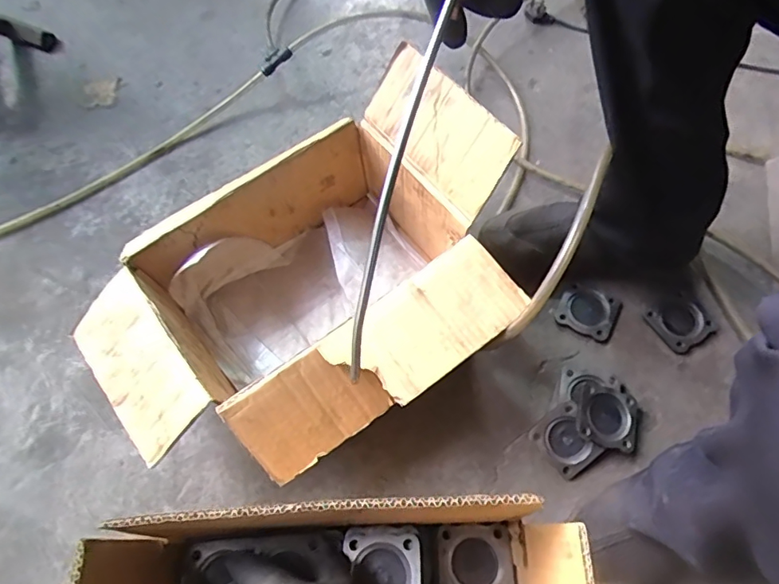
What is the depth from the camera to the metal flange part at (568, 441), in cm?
57.7
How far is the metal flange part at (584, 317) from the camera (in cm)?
64.5
